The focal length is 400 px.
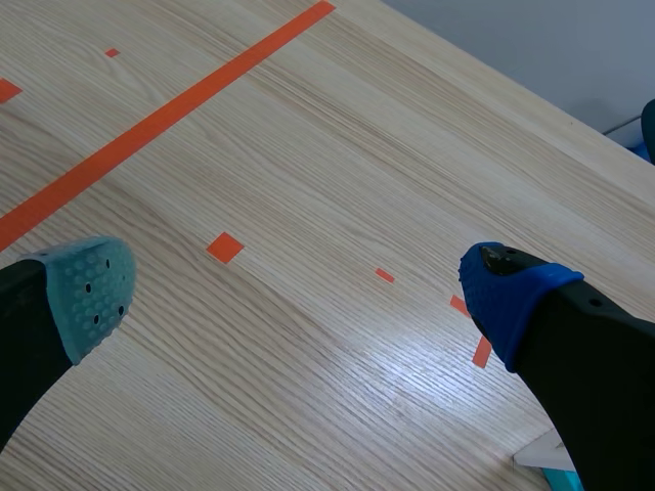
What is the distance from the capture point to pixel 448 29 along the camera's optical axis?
110.7cm

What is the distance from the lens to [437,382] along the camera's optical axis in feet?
0.907

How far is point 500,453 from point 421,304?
112mm

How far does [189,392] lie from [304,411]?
0.070 meters

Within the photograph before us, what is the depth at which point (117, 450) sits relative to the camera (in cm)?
21.3

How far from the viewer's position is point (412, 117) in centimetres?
40.2

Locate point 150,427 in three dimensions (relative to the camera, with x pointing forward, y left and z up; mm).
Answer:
(222, 103, -103)

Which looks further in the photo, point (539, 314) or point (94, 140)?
point (94, 140)

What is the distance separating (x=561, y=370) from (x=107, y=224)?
0.280 metres

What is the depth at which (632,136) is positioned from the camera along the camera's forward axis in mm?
1238

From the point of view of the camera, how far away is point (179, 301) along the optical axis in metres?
0.259

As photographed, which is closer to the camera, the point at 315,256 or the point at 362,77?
the point at 315,256

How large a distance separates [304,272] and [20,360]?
0.221 metres

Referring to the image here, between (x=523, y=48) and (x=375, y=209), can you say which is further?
(x=523, y=48)

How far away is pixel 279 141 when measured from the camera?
1.131ft

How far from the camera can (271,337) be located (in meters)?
0.263

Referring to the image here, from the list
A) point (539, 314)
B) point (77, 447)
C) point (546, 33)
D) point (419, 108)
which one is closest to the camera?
point (539, 314)

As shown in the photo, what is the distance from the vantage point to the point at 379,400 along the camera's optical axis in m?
0.261

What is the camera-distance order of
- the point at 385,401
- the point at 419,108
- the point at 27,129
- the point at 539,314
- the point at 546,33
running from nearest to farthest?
the point at 539,314 → the point at 385,401 → the point at 27,129 → the point at 419,108 → the point at 546,33

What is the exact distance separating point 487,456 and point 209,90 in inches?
14.18

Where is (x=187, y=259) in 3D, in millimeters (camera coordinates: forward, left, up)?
(274, 100, -11)

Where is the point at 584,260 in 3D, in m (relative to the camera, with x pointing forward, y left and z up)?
(0.366, -0.232, -0.015)

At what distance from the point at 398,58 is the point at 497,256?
40.6 centimetres
